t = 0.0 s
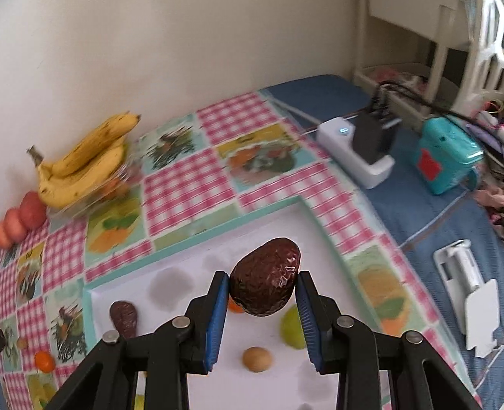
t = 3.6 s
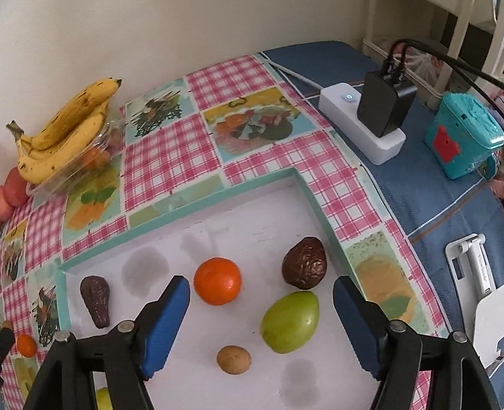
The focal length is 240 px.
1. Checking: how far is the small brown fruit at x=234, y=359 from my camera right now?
14.8 centimetres
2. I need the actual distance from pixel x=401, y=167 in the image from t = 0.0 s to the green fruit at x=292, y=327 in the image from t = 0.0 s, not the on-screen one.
27.2 centimetres
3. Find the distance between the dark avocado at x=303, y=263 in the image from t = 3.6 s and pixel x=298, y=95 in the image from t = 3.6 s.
24.2 centimetres
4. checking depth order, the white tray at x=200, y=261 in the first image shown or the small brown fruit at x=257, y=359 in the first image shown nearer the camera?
The small brown fruit
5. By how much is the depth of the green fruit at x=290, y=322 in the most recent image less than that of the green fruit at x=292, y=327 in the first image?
2.9 centimetres
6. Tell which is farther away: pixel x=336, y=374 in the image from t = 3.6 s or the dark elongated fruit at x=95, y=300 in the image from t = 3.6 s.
The dark elongated fruit at x=95, y=300 in the image from t = 3.6 s
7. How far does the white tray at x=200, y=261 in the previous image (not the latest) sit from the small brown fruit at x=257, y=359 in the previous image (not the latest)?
12.5 centimetres
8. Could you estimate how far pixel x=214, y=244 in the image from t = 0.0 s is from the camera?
25.9 centimetres
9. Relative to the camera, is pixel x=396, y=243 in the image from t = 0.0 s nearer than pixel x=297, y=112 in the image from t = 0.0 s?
Yes
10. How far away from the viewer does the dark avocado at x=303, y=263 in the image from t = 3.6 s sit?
16.9 centimetres
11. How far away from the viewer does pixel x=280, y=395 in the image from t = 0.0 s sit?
16.6 centimetres
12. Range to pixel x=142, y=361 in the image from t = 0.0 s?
6.0 centimetres
